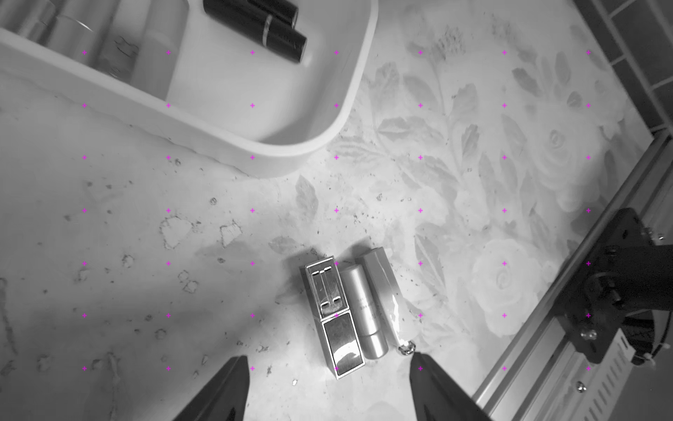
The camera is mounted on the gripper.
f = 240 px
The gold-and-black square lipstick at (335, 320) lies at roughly 0.163 meters from the camera.
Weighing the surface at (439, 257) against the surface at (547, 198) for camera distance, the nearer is the surface at (439, 257).
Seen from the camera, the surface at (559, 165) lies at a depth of 0.288 meters.
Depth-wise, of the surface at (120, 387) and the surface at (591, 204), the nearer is the surface at (120, 387).
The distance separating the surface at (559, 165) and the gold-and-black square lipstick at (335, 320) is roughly 0.331 meters.
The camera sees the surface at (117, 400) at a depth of 0.139 meters.
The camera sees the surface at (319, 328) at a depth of 0.169 meters.
